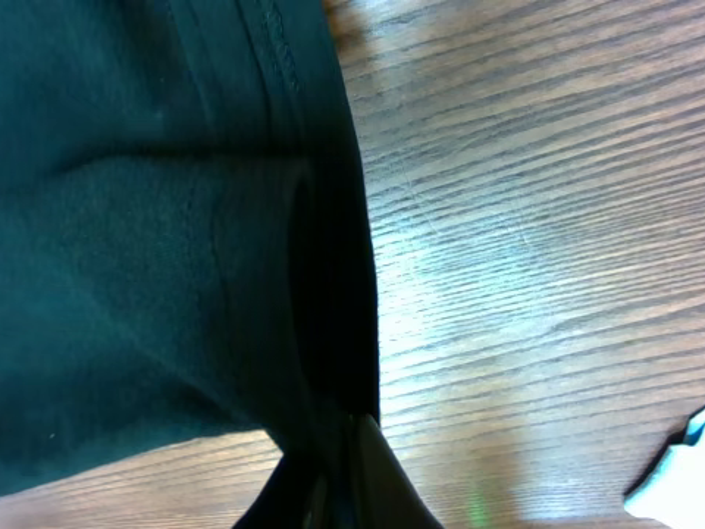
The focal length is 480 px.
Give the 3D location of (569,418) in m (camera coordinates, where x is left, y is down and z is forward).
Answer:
(-0.107, 0.076, 0.238)

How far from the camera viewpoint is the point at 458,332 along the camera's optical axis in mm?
216

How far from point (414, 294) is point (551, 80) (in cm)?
9.7

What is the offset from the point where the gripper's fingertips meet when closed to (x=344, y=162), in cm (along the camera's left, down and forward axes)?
(0.0, -7.1, 7.6)

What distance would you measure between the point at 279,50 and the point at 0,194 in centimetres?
13.8

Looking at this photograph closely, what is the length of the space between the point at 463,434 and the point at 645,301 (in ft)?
0.367

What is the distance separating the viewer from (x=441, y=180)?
176 millimetres

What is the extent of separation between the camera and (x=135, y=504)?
335 mm

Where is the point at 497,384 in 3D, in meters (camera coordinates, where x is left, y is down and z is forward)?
(-0.069, 0.057, 0.230)

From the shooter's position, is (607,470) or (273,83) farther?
(607,470)

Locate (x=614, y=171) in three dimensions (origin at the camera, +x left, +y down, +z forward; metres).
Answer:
(-0.091, -0.033, 0.168)

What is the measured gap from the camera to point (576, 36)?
5.75 inches

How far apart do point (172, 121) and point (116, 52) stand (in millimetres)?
28

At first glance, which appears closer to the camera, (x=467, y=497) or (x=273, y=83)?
(x=273, y=83)

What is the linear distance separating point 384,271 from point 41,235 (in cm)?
14.6

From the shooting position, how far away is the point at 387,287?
0.675 feet

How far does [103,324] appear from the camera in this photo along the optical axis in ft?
0.714

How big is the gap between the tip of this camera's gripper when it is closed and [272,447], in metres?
0.201

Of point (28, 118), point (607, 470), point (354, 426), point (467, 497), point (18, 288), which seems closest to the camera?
point (354, 426)

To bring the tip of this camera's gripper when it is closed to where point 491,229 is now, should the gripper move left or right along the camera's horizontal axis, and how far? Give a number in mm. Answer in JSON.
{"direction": "right", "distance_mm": 56}

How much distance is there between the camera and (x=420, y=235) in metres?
0.190

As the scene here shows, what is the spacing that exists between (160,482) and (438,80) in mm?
302

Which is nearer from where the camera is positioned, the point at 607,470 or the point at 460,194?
the point at 460,194

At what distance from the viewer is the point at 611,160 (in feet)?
0.545

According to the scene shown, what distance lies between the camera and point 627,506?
26.7cm

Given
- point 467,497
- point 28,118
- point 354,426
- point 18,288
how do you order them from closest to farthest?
point 354,426, point 28,118, point 18,288, point 467,497

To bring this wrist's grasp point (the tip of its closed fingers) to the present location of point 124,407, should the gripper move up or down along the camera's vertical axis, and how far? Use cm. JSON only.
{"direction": "down", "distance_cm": 4.0}
